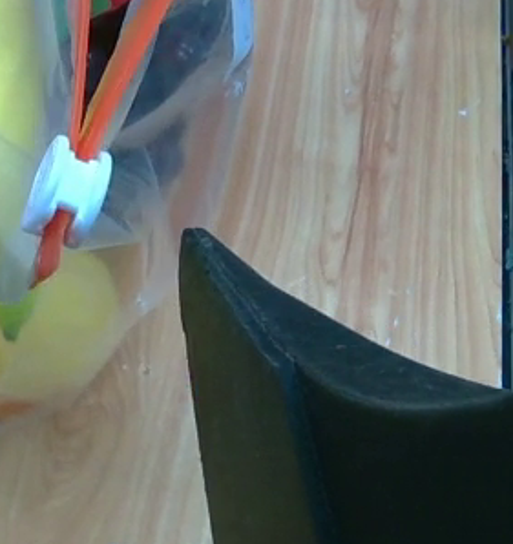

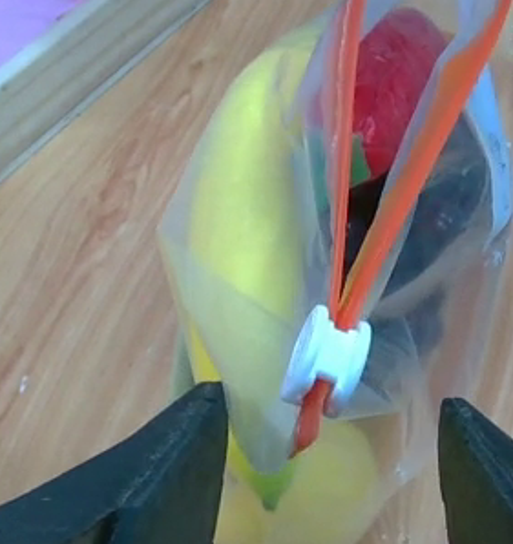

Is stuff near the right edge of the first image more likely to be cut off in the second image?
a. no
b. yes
b. yes
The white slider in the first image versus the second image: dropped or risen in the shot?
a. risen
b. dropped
a. risen
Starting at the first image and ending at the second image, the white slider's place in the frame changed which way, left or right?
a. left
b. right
b. right
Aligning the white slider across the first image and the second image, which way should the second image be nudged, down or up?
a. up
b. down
a. up
